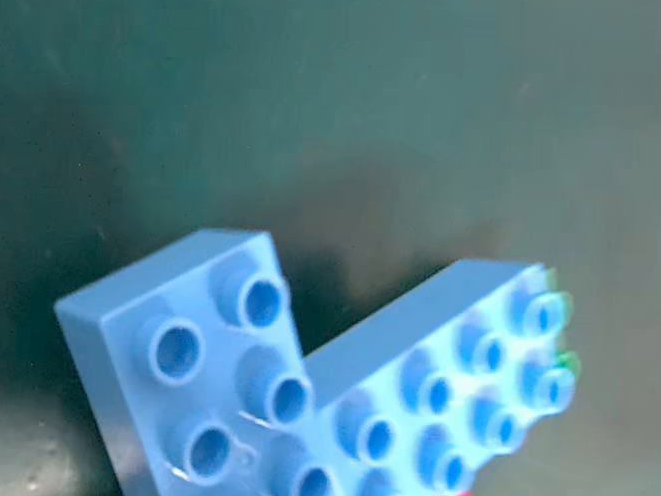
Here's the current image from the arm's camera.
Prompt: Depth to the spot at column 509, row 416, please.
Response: 5.6 inches

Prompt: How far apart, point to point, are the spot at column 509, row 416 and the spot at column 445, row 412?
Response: 0.7 inches

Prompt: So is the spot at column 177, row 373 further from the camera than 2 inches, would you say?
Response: Yes

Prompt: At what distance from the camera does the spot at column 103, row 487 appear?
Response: 5.0 inches

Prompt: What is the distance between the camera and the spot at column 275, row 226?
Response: 6.1 inches

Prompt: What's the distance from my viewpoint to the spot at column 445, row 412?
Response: 5.2 inches

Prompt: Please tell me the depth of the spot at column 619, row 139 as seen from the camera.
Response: 9.7 inches

